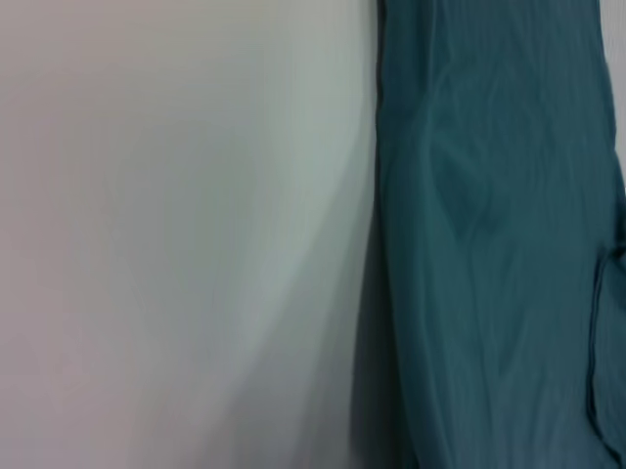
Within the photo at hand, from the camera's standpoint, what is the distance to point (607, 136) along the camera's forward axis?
0.63 meters

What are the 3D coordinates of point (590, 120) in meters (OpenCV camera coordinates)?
(0.275, -0.115, 0.584)

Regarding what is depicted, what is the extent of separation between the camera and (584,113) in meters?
0.56

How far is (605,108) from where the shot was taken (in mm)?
633

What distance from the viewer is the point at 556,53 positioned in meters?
0.52

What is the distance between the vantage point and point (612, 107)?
2.129ft

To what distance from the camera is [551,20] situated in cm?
52.2

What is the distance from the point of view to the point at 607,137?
0.63m

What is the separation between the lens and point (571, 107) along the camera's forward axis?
53.6 cm

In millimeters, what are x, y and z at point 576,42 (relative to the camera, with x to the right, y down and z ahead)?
(265, -193, 591)

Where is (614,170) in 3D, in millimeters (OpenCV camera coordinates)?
(322, -71, 629)

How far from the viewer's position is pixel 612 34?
81.4 cm
